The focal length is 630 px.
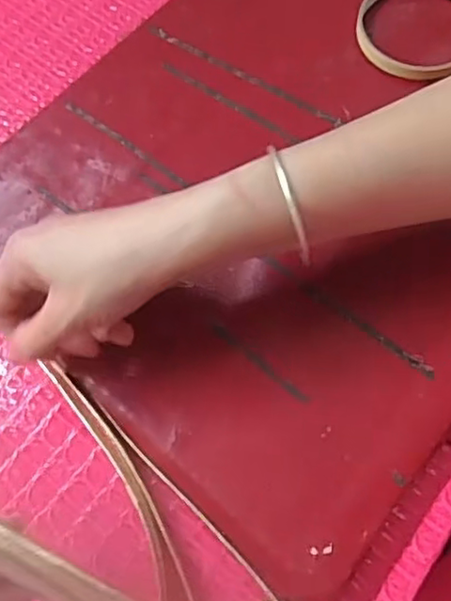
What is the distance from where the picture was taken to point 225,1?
42.0 cm

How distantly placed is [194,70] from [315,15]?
0.302ft

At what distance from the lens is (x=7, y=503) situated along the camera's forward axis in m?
0.339

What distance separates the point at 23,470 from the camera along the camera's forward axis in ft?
1.130

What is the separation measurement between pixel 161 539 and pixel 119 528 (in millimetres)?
29

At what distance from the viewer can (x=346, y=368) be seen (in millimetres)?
330

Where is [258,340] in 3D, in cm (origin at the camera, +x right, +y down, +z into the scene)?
(1.8, 2.0, 33.9)

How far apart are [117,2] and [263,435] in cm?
33.7

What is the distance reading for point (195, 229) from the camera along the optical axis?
265 millimetres

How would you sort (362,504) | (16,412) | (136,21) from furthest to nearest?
(136,21)
(16,412)
(362,504)

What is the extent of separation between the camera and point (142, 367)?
337 millimetres

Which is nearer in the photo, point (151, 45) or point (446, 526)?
point (446, 526)

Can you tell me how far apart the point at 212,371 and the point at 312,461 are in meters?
0.067

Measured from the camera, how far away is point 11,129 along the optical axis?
1.403 ft

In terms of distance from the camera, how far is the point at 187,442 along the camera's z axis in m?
0.321

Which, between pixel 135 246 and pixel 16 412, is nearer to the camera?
pixel 135 246

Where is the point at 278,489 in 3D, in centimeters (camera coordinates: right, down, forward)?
(2.6, 9.0, 31.0)

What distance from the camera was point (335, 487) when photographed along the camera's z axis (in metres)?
0.308

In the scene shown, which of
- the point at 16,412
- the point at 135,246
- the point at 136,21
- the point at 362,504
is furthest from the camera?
the point at 136,21

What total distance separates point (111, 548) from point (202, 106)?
259 millimetres

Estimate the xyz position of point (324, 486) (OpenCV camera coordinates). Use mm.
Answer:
(48, 88, 308)

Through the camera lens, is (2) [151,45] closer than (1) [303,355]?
No

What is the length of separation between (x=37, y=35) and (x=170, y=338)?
0.862 ft
